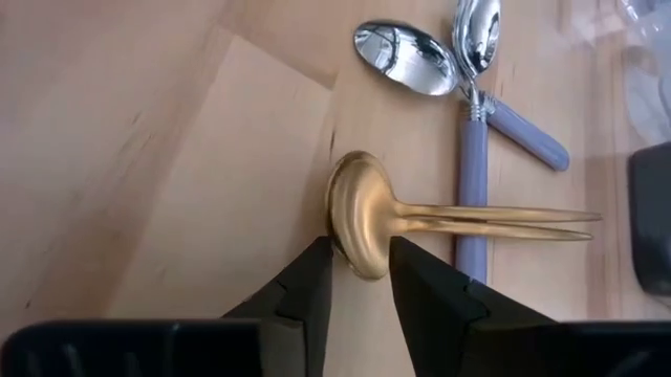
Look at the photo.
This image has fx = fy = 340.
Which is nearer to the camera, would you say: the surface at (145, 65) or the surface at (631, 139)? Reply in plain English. The surface at (145, 65), by the look of it.
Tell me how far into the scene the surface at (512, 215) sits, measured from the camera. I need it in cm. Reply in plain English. Roughly 16.0 centimeters.
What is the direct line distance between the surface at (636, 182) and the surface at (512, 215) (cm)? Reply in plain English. Roughly 20.0 centimeters.
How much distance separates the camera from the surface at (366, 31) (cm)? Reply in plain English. Somewhere near 14.1 centimeters.
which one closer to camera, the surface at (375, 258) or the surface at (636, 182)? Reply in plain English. the surface at (375, 258)
